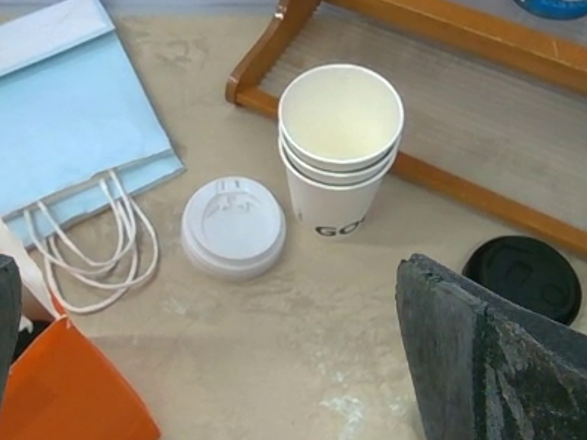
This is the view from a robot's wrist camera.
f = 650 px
| measured distance the black lid located at x=518, y=266 to the white lid located at x=231, y=221 | 232 mm |
| the white lid located at x=231, y=221 span across | 86 mm |
